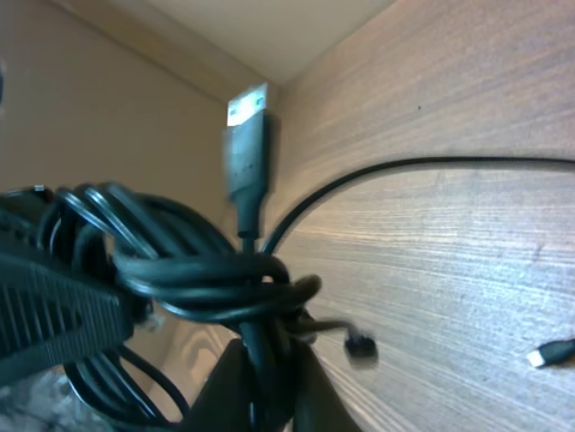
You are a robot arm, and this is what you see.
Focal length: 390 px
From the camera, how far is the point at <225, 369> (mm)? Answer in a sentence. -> The camera sees the point at <225, 369> at a depth of 75mm.
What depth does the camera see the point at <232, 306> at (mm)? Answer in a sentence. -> Measured from the camera, the point at <232, 306> is 85mm away.
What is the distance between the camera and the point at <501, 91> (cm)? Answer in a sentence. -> In this image, the depth of the point at <501, 91> is roughly 32.5cm.
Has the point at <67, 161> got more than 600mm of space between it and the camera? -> yes
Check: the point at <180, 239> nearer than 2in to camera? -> no
